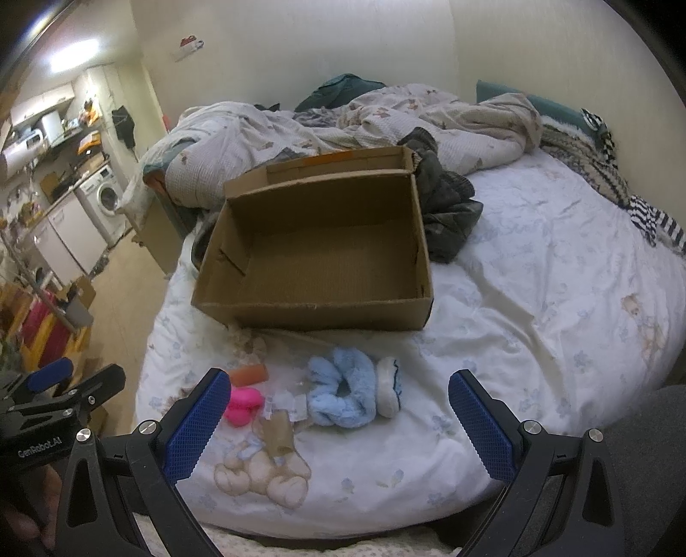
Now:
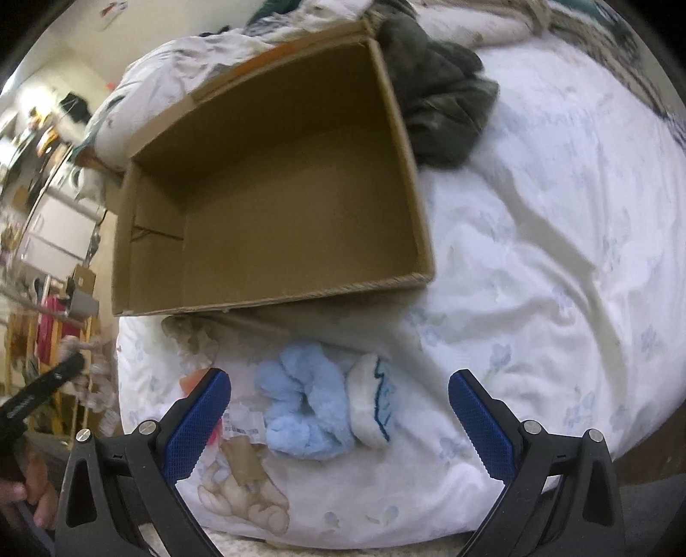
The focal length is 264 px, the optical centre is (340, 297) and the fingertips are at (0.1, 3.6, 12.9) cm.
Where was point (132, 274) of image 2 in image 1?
[211, 281]
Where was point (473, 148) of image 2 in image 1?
[459, 249]
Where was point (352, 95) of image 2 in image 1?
[392, 204]
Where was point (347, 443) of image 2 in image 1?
[372, 411]
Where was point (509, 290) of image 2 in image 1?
[474, 330]
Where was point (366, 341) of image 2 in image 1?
[384, 352]
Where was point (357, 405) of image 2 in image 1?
[383, 379]
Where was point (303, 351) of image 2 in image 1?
[346, 350]
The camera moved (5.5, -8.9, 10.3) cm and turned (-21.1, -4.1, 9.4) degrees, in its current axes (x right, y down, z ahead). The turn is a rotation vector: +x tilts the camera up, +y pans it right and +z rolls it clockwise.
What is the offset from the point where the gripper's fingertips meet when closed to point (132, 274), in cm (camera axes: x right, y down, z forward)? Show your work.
In image 1: (211, 281)
Lens distortion: too large to triangulate
Depth by eye ≈ 21.4 cm
Right of the camera ≈ -22.0 cm
Down from the camera ≈ -2.4 cm
Offset = (right, down, depth) - fingertips = (-22.0, -2.4, 21.4) - (0.1, 3.6, 12.9) = (-22.1, -6.0, 8.5) cm
Between the fingers? no
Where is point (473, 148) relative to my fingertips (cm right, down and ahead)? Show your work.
In image 1: (459, 249)
Lens distortion: too large to triangulate
Depth by eye ≈ 21.4 cm
Right of the camera ≈ 13.6 cm
Down from the camera ≈ -15.2 cm
Offset = (right, down, depth) - fingertips = (13.6, -15.2, 21.4) - (0.1, 3.6, 12.9) = (13.5, -18.8, 8.5) cm
Between the fingers? no
